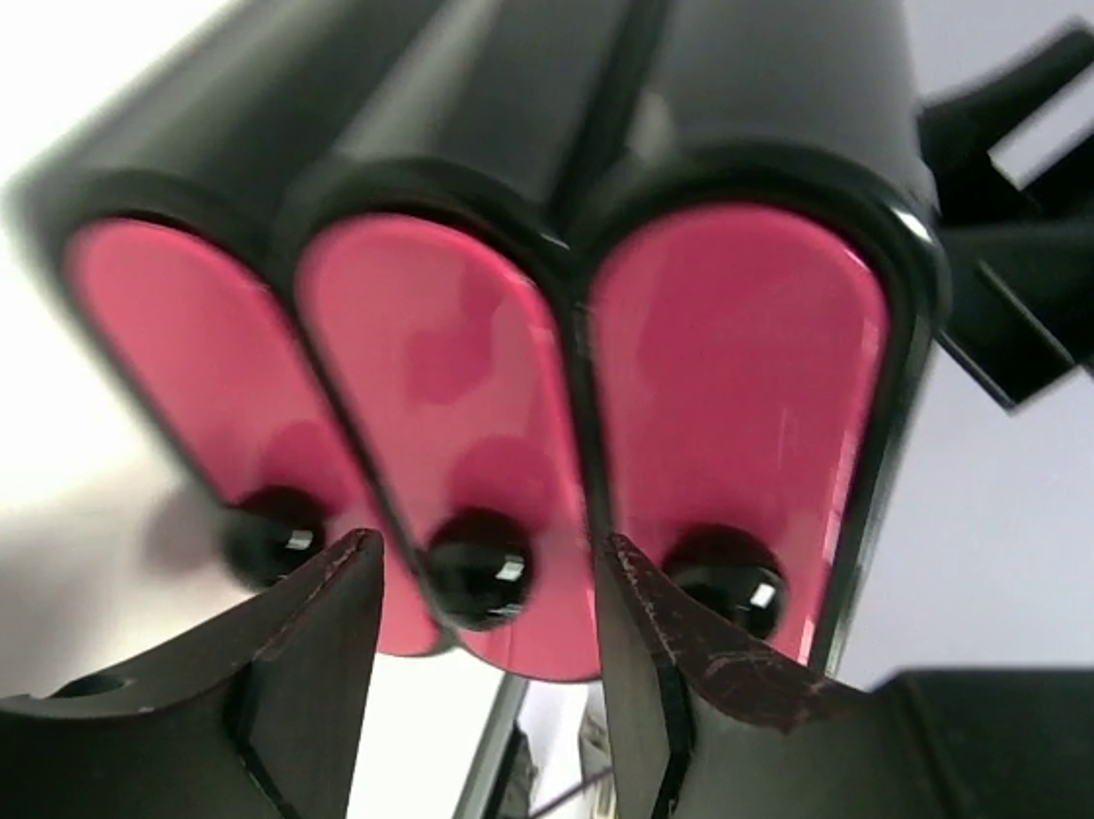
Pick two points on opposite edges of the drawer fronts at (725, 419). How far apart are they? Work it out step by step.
Physical span ≈ 5.3 cm
Edges: (597, 388), (858, 452)
Span in pixels = sqrt((858 - 597)^2 + (452 - 388)^2) = 269 px
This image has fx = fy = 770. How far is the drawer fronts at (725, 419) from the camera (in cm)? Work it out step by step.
Depth = focal length * physical span / span in pixels = 770 * 5.3 / 269 = 15.2 cm
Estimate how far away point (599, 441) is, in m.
0.163
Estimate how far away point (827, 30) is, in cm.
14.7
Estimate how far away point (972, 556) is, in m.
0.601
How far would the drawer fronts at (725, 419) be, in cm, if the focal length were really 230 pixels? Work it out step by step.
Depth = focal length * physical span / span in pixels = 230 * 5.3 / 269 = 4.5 cm
